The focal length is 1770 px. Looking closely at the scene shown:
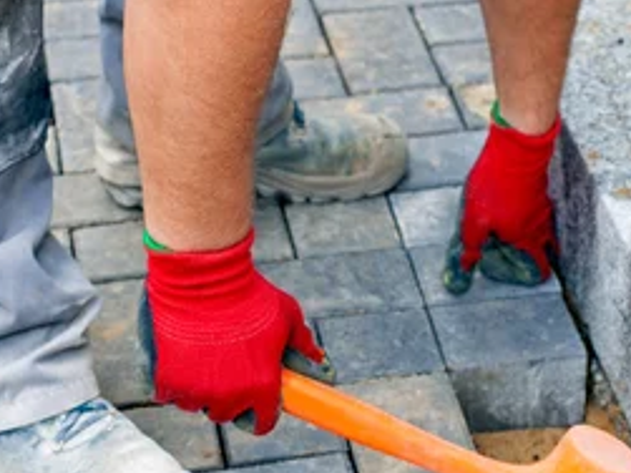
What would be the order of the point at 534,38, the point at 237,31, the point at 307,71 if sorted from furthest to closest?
1. the point at 307,71
2. the point at 534,38
3. the point at 237,31

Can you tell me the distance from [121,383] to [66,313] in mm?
281

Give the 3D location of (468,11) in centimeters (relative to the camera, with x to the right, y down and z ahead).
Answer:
(32, -47, 372)

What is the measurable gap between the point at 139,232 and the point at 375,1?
978mm

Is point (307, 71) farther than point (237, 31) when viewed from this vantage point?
Yes

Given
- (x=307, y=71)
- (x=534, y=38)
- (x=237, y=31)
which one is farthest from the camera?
(x=307, y=71)

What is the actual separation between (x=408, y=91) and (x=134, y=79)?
136 centimetres

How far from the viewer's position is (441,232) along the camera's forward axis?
3.05m

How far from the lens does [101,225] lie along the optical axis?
10.1 ft

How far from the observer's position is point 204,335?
224 centimetres

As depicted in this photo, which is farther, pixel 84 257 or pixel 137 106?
pixel 84 257

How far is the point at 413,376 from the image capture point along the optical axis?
2.72 meters

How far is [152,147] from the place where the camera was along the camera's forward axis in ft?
7.12

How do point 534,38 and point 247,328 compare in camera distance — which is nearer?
point 247,328

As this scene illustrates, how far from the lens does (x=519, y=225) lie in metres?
2.79

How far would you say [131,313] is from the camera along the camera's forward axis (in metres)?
2.85

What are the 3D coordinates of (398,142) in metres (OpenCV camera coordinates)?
(0.15, -0.17, 3.13)

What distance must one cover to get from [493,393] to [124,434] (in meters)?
0.64

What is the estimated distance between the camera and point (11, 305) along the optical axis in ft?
7.86

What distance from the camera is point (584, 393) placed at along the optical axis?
283 cm

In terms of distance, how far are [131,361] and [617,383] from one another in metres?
0.76

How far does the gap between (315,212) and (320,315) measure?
1.00 ft

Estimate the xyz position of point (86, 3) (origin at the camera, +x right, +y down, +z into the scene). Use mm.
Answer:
(-491, -499, 3811)
